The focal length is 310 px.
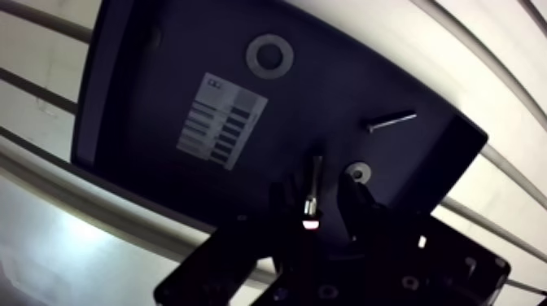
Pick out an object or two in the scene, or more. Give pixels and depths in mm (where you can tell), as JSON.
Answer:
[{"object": "small washer", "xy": [357, 172]}, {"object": "slim screw", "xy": [391, 122], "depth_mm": 163}, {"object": "tray", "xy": [130, 98], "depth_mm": 162}, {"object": "large washer", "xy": [269, 54], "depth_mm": 150}]

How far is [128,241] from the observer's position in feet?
0.705

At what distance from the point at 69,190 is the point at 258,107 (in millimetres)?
162

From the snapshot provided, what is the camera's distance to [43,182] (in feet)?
0.663

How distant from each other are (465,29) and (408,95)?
0.058 meters

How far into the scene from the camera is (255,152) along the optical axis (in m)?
0.179

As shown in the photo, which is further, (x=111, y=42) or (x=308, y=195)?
(x=308, y=195)

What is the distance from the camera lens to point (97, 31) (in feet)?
0.404

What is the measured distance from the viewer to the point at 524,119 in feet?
0.547

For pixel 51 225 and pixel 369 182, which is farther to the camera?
pixel 51 225

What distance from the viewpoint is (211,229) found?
22.1cm

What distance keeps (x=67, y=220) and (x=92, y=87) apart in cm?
12.8

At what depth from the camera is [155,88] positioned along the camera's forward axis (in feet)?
0.527

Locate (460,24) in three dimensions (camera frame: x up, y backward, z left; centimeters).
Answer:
(7.7, -14.5, -11.7)

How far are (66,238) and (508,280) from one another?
477 mm

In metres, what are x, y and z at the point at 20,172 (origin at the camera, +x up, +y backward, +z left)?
(-0.013, -0.197, 0.194)

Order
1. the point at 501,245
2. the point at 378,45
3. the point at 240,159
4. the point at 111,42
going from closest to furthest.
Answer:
1. the point at 111,42
2. the point at 378,45
3. the point at 240,159
4. the point at 501,245

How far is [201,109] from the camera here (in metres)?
0.167
